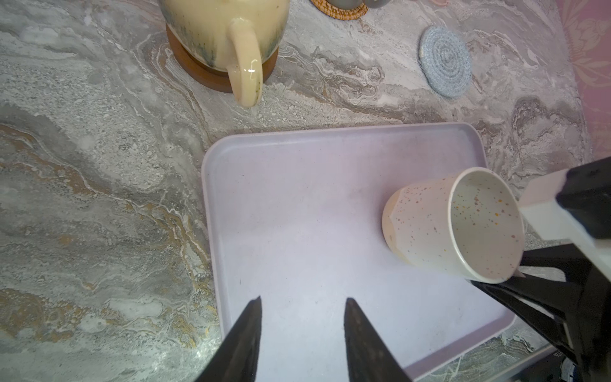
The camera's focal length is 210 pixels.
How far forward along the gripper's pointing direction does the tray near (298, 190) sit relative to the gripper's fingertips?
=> 143 millimetres
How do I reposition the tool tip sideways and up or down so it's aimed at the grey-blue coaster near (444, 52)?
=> 218 millimetres to the right and 113 millimetres up
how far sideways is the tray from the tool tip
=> 6 millimetres to the left
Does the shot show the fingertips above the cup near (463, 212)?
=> no
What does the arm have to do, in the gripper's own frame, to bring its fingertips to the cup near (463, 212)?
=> 174 millimetres to the right, 40 millimetres down and 134 millimetres forward
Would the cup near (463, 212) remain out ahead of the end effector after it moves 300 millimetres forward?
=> no
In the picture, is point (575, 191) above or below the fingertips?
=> above
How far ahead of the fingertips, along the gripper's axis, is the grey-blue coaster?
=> 320 millimetres
